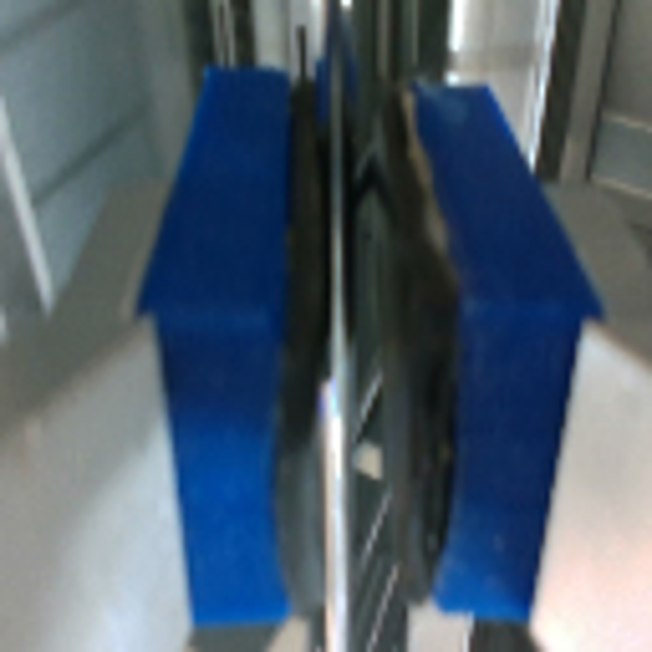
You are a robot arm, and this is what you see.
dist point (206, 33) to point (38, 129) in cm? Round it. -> Just about 6 cm.
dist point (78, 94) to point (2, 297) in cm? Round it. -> Just about 4 cm.
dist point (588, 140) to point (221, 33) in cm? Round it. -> Just about 17 cm.
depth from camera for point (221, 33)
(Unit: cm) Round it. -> 17 cm, roughly.
